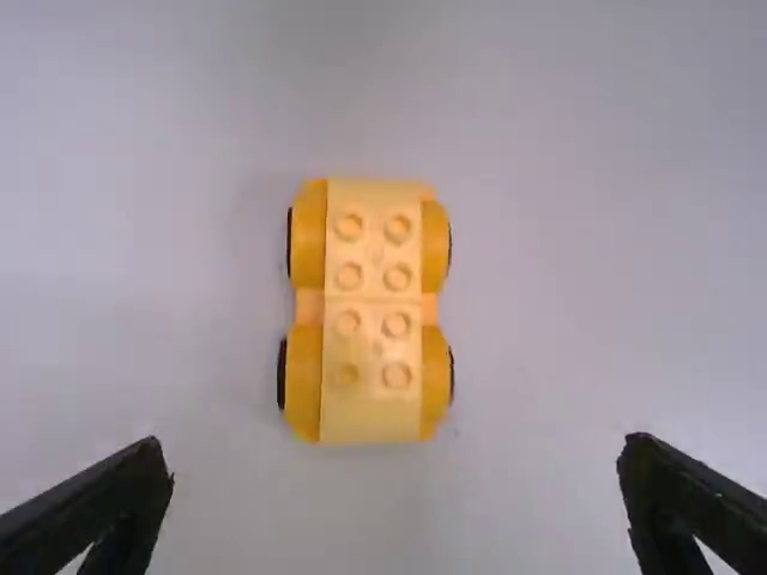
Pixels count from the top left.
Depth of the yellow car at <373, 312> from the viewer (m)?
0.152 metres
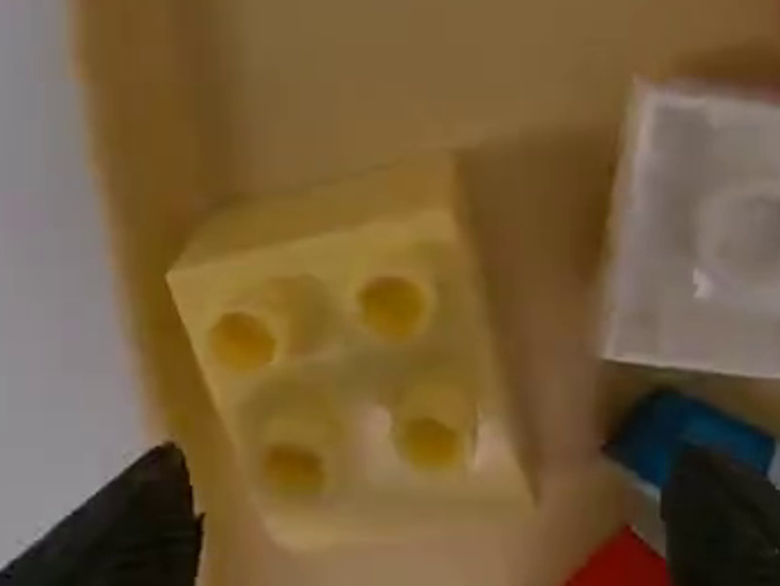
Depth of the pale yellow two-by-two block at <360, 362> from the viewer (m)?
0.100 metres
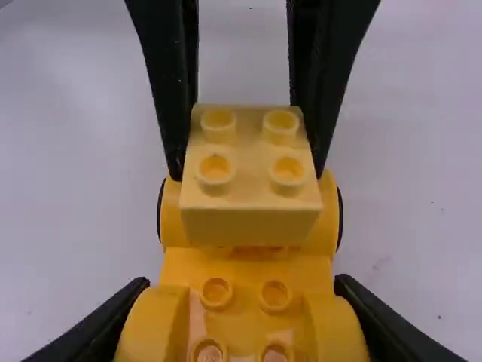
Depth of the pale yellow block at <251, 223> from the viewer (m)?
0.070 metres
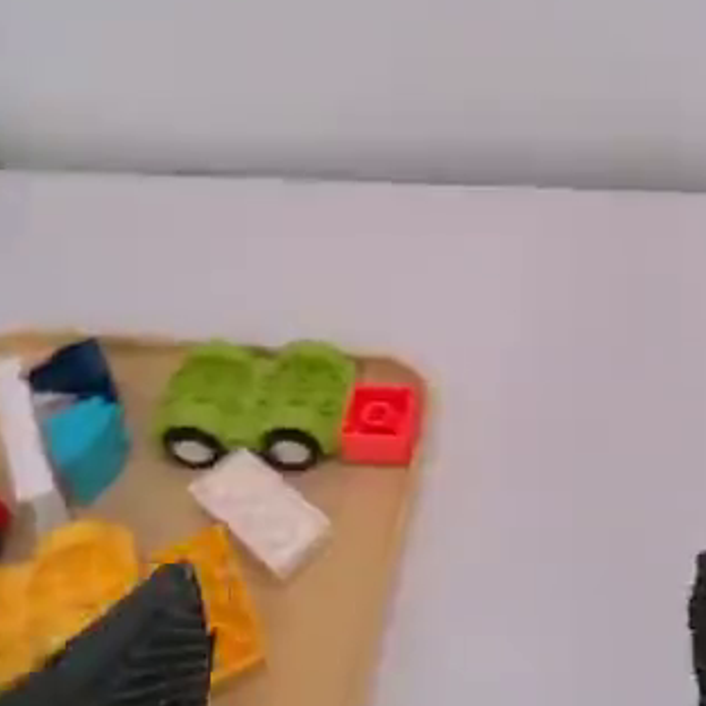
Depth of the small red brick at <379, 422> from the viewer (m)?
0.420 metres
